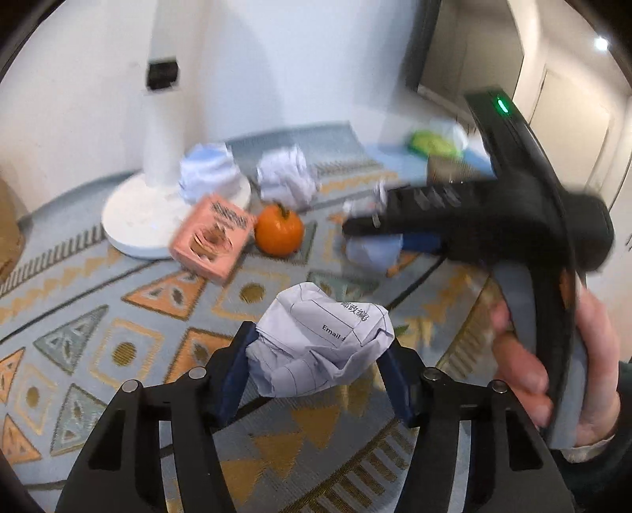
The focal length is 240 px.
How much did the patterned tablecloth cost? The photo doesn't show what the tablecloth cost, so I can't tell.
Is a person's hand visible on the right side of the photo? Yes, it is.
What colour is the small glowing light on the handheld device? The small glowing light is green.
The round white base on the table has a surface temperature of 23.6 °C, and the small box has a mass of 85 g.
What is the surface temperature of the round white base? The round white base has a surface temperature of 23.6 °C.
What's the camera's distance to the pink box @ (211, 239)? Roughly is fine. approx. 136mm
